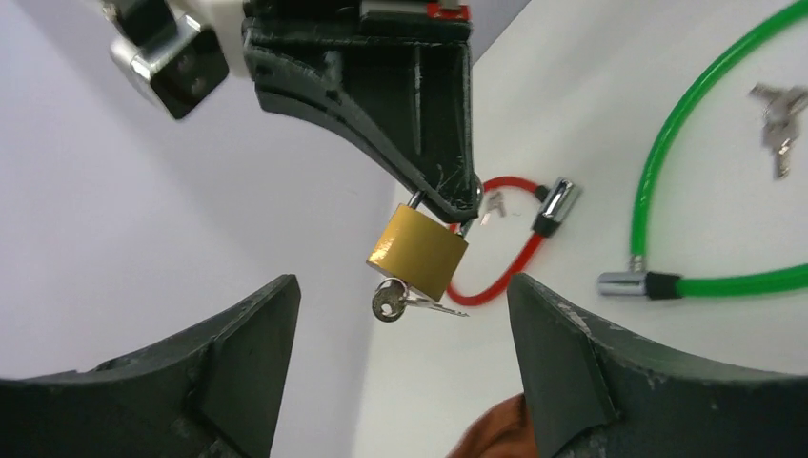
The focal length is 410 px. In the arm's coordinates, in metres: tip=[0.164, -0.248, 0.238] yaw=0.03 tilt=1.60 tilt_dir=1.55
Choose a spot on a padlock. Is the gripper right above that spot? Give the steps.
Padlock: at (416, 255)
Where the gripper would land: (767, 389)
Error right in the picture ≈ -0.010 m
Error up in the picture ≈ 0.025 m
Picture right, in the arm's axes = (cos(yaw), sin(yaw)) = (cos(0.03), sin(0.03)) = (1.000, 0.030)
Picture up, in the arm's axes = (-sin(yaw), cos(yaw)) = (-0.030, 1.000)
Move = error right * picture right + error up * picture up = -0.010 * (1.000, 0.030) + 0.025 * (-0.030, 1.000) = (-0.011, 0.025) m
Target = tip + move = (0.164, -0.248) + (-0.011, 0.025) = (0.153, -0.223) m
Length of the move = sqrt((-0.011)^2 + 0.025^2) = 0.027 m
Lined up (within 0.02 m)? 0.027 >= 0.02, so no
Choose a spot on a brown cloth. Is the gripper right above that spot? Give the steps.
Brown cloth: at (497, 438)
Where the gripper would land: (767, 389)
Error right in the picture ≈ -0.220 m
Error up in the picture ≈ 0.031 m (measured in the arm's xy plane; from this camera angle, the point appears below the landing spot)
Picture right, in the arm's axes = (cos(yaw), sin(yaw)) = (cos(0.03), sin(0.03)) = (1.000, 0.030)
Picture up, in the arm's axes = (-sin(yaw), cos(yaw)) = (-0.030, 1.000)
Move = error right * picture right + error up * picture up = -0.220 * (1.000, 0.030) + 0.031 * (-0.030, 1.000) = (-0.221, 0.024) m
Target = tip + move = (0.164, -0.248) + (-0.221, 0.024) = (-0.057, -0.224) m
Length of the move = sqrt((-0.221)^2 + 0.024^2) = 0.222 m
Lined up (within 0.02 m)? 0.222 >= 0.02, so no
